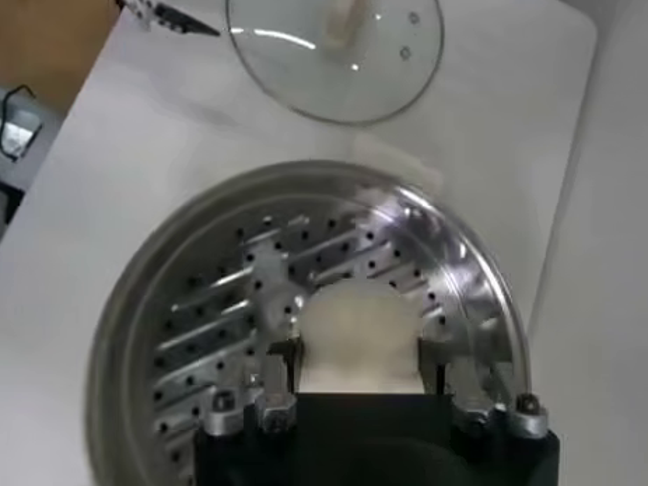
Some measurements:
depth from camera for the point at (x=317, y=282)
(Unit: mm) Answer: I'd say 386 mm.
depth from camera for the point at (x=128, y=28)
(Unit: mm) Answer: I'd say 557 mm.
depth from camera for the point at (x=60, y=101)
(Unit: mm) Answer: I'd say 1237 mm.
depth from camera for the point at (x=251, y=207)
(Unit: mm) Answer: I'd say 385 mm.
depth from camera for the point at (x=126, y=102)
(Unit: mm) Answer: I'd say 539 mm.
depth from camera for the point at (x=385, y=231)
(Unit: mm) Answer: I'd say 398 mm.
